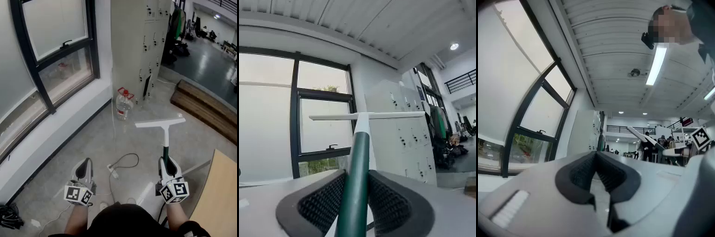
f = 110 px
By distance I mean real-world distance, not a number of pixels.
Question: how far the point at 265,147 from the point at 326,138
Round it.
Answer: approximately 0.7 metres

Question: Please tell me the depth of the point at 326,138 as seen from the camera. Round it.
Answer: approximately 1.5 metres

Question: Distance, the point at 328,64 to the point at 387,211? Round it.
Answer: approximately 2.0 metres

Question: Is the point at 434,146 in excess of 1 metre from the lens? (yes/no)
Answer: yes

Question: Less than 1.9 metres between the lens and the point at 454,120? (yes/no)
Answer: no

